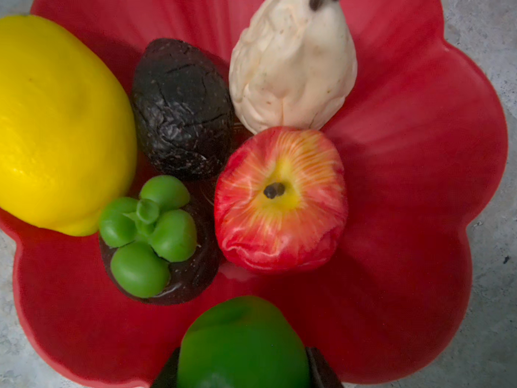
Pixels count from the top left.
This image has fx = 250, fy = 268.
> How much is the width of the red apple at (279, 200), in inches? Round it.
Approximately 2in
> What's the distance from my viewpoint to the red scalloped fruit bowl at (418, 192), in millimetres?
Approximately 138mm
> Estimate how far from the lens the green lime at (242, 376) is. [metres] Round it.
Approximately 0.07m
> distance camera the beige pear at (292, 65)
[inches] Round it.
Approximately 4in
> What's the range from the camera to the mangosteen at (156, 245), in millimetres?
Approximately 104mm
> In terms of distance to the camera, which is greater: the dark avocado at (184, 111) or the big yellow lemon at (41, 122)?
The dark avocado
